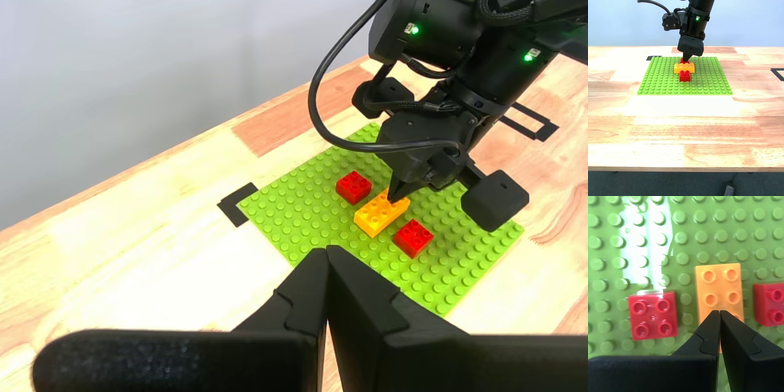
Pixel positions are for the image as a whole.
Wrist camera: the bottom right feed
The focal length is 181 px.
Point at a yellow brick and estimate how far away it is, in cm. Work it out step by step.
Location: (718, 288)
Edge pixels: (697, 295), (742, 292)
Size in the image = √((742 - 697)² + (295 - 292)²) = 45 px
Actual size ≈ 3.3 cm
Distance = focal length × actual size / size in the image = 181 × 3.3 / 45 = 13.3 cm
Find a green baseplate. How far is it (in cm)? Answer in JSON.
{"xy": [601, 244], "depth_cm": 14.3}
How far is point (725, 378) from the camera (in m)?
0.163
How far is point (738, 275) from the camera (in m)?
0.131
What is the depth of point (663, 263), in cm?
14.8
